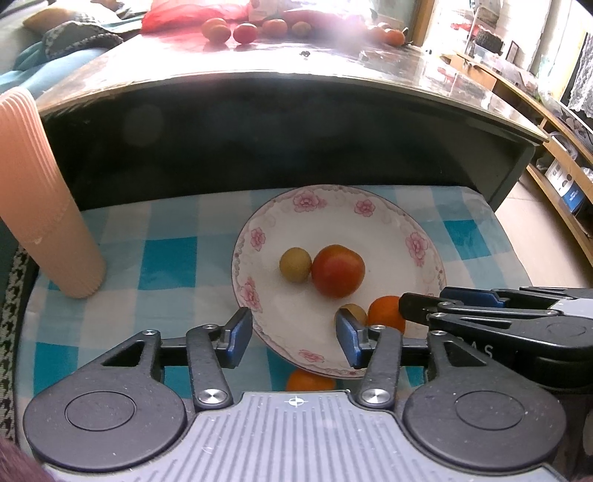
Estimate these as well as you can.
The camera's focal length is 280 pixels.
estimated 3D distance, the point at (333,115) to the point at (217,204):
5.7 inches
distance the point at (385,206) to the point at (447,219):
4.2 inches
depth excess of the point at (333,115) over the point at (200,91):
1.7 inches
